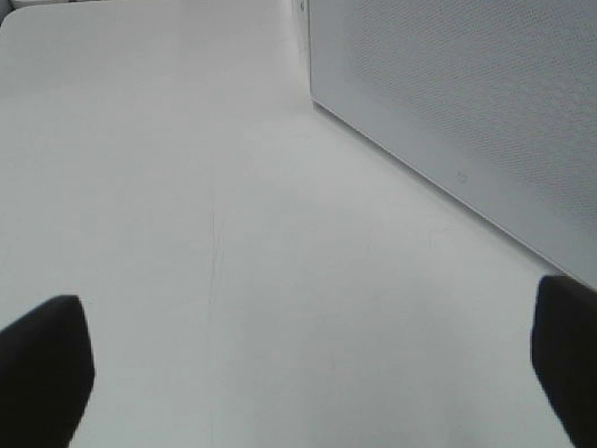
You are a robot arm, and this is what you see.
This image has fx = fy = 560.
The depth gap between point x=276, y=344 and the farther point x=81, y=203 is 0.091 m.
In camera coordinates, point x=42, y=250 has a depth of 0.455 m.
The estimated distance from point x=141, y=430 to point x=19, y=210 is 0.229 m.
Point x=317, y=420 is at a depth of 0.360 m.
